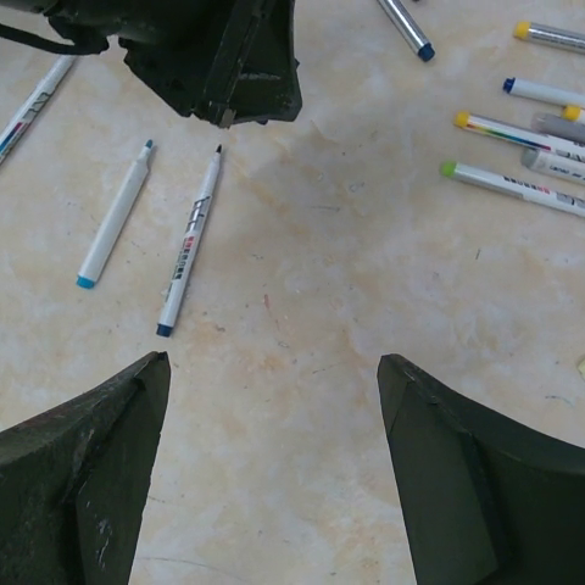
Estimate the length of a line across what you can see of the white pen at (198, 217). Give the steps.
Actual size ≈ 13.4 cm
Edge pixels: (163, 335), (219, 147)
Size in pixels = √((219 − 163)² + (335 − 147)²) = 196 px
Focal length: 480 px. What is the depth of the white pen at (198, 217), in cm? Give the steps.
Distance = focal length × actual size / size in pixels = 480 × 13.4 / 196 = 32.8 cm
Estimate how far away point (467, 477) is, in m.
0.081
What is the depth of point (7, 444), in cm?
7.9
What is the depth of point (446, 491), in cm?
9.1
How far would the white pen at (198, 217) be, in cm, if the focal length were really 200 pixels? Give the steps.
Distance = focal length × actual size / size in pixels = 200 × 13.4 / 196 = 13.7 cm
